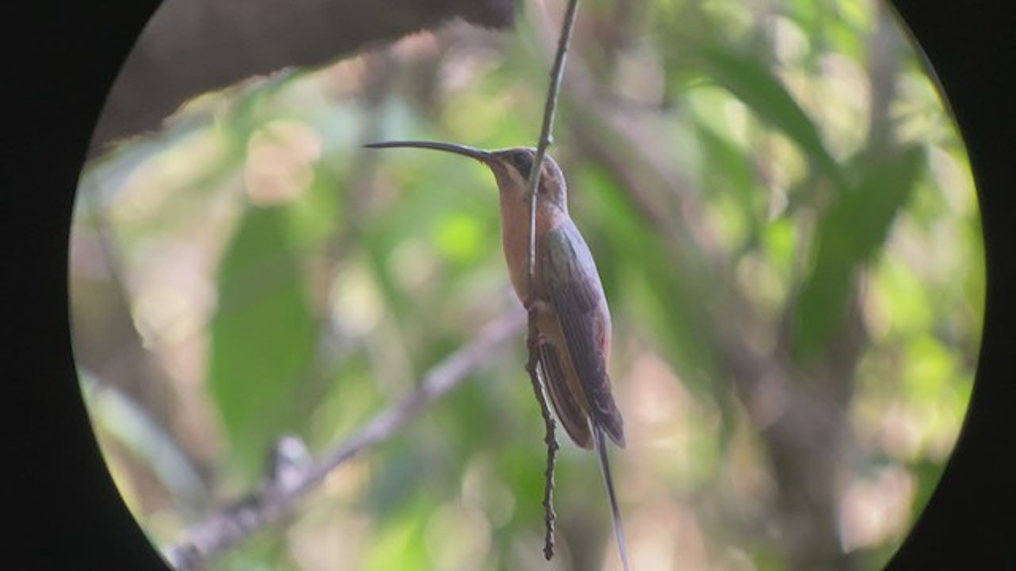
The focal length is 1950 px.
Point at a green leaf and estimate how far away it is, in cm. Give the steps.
Pixel: (259, 335)
Edges: (253, 471), (265, 208)
Size in pixels = √((265 − 253)² + (471 − 208)²) = 263 px
Actual size ≈ 9.0 cm
Distance from the camera = focal length × actual size / size in pixels = 1950 × 9.0 / 263 = 66.7 cm
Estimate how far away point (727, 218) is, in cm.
67.0
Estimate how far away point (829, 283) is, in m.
0.672
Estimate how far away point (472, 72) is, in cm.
66.3
